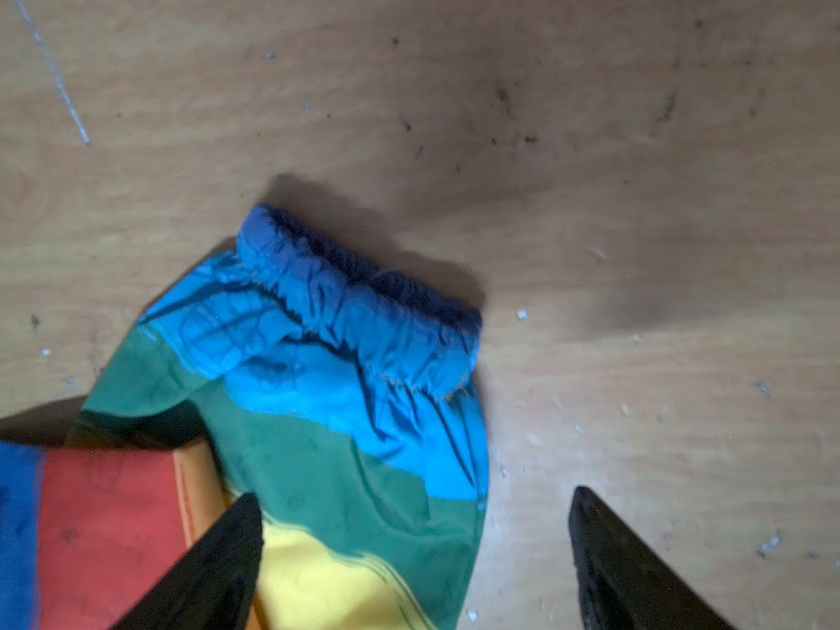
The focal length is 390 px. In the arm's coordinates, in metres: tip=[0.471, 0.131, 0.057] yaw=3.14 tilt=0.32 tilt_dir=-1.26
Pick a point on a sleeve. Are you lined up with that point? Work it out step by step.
Sleeve: pixel (344, 464)
Where the gripper would land: (414, 442)
Error right in the image ≈ -0.025 m
Error up in the image ≈ -0.013 m
Image right, in the arm's axes = (cos(yaw), sin(yaw)) = (cos(3.14), sin(3.14)) = (-1.000, 0.002)
Image up, in the arm's axes = (-sin(yaw), cos(yaw)) = (-0.002, -1.000)
Move = error right × image right + error up × image up = -0.025 × (-1.000, 0.002) + (-0.013) × (-0.002, -1.000) = (0.025, 0.013) m
New position = tip + move = (0.471, 0.131) + (0.025, 0.013) = (0.496, 0.144) m
Length of the move = √(0.025² + 0.013²) = 0.028 m
Lined up (within 0.02 m)? 0.028 ≥ 0.02, so no
